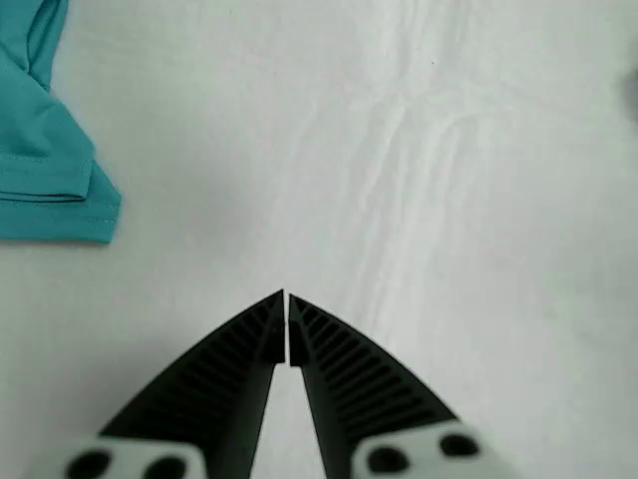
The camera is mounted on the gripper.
<question>i need the depth for the teal shirt near x=44, y=151</question>
<answer>20.2 cm</answer>
<question>Depth to the spot at pixel x=313, y=32, please.</question>
<answer>19.7 cm</answer>
<question>please estimate depth for the spot at pixel x=22, y=198</question>
<answer>20.5 cm</answer>
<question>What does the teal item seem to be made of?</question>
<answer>It seems to be made of soft fabric.</answer>
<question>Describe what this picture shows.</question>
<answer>A black-fingered gripper with its tips close together is above a wrinkled white surface, with part of a folded teal garment or cloth at the upper left.</answer>
<question>In this image, is the spot at pixel x=432, y=56 over 40 cm away from the camera? Answer yes or no.</question>
<answer>no</answer>
